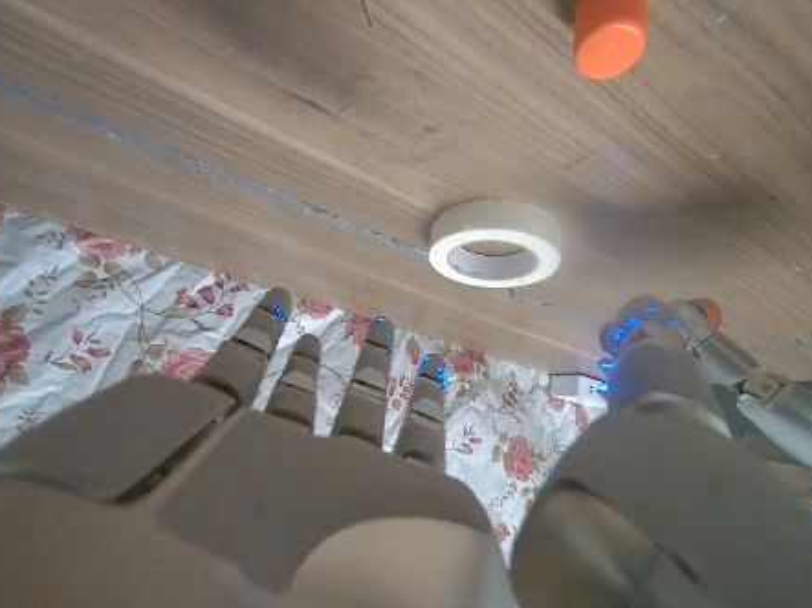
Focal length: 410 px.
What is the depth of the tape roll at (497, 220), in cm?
32.4
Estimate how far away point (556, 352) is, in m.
0.713
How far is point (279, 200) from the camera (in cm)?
36.0
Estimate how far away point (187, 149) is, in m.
0.309
